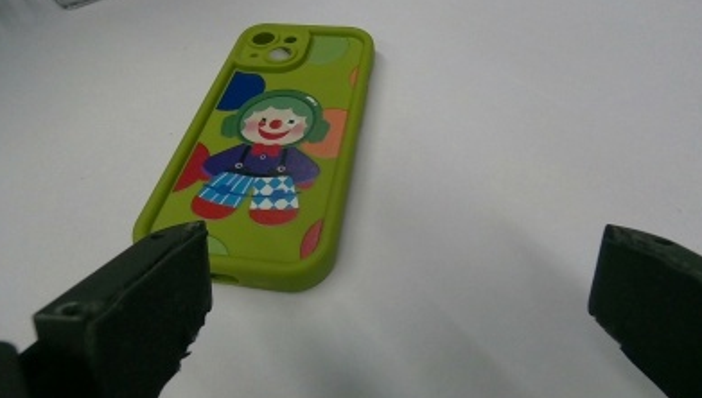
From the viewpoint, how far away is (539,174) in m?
0.164

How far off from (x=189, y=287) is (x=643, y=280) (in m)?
0.086

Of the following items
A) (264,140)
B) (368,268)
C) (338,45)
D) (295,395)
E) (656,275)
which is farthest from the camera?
(338,45)

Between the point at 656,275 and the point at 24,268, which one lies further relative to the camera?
the point at 24,268

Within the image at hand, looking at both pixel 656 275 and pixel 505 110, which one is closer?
pixel 656 275

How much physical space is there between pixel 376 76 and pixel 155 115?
0.117m

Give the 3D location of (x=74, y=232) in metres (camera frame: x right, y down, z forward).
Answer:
(-0.114, 0.014, 0.163)

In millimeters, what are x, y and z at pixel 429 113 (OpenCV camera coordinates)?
(39, -42, 190)

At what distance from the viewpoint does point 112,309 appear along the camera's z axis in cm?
5.7

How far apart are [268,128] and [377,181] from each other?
0.179ft

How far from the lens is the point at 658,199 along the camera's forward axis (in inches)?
6.00

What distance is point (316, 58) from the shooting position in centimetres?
20.5

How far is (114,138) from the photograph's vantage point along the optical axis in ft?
0.638

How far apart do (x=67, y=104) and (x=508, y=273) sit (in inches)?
9.26

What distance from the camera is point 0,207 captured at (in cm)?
17.3

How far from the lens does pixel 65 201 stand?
0.173 m

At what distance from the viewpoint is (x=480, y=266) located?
0.462ft
